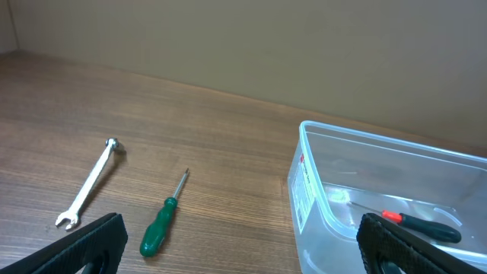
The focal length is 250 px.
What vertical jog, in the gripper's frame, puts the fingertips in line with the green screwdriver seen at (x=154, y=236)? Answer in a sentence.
Nudge it 12.3 cm down.
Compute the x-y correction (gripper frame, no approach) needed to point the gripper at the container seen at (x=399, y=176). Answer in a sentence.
Move 24.0 cm right and 14.7 cm down.
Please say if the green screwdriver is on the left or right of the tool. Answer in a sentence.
I'm going with left.
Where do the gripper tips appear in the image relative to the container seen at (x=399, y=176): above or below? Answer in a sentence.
In the image, the gripper tips are below the container seen at (x=399, y=176).
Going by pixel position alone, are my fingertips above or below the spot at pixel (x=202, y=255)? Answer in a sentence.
The fingertips appear above the spot at pixel (x=202, y=255) in the picture.
